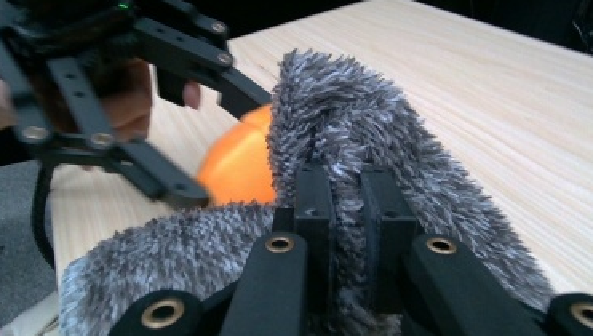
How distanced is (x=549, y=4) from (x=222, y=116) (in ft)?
4.988

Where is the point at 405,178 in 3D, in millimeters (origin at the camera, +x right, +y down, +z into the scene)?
(31, 3, 98)

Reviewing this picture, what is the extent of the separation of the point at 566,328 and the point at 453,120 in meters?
0.325

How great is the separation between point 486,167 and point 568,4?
1.452 meters

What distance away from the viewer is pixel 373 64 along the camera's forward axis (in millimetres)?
445

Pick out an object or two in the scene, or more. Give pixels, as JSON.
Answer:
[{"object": "grey cloth", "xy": [350, 114]}, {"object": "ball", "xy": [238, 172]}]

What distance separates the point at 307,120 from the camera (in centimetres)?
10.1

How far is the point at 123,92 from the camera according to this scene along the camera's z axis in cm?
19.0

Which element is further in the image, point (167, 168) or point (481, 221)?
point (167, 168)

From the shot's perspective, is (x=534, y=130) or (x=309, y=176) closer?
(x=309, y=176)

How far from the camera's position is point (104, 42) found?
0.548ft

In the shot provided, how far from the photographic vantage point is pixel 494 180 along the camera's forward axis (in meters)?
0.279

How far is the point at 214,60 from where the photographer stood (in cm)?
17.0

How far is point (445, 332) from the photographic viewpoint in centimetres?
5.1

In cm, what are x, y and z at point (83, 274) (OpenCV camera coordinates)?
(-4.9, 2.5, 8.1)

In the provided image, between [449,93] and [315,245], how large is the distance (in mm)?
366

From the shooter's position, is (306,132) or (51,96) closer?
(306,132)

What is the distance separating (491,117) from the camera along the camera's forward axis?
0.342 m
